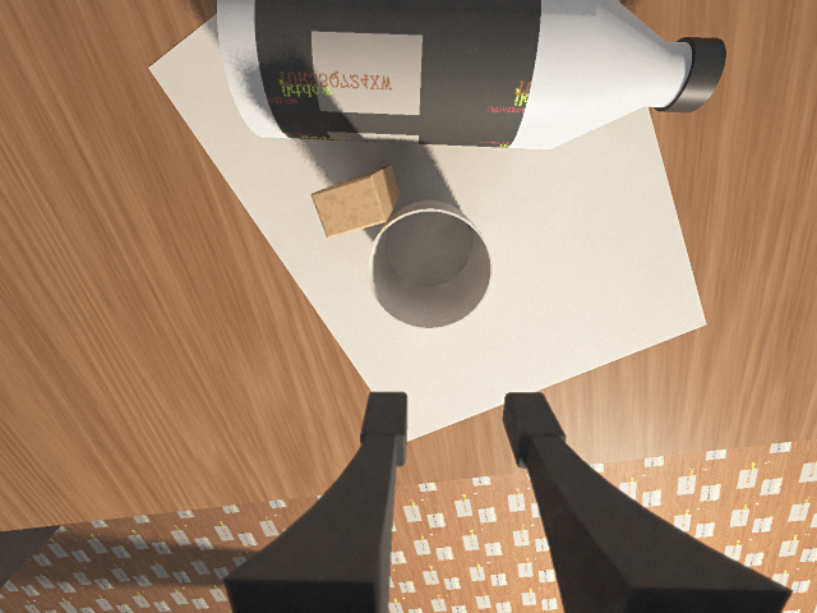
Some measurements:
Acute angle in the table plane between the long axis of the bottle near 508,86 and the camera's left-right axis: 2°
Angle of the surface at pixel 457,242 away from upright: 90°
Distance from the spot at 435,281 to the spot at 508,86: 12.7cm
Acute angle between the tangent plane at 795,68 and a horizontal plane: 0°
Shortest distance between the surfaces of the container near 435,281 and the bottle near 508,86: 2.9cm
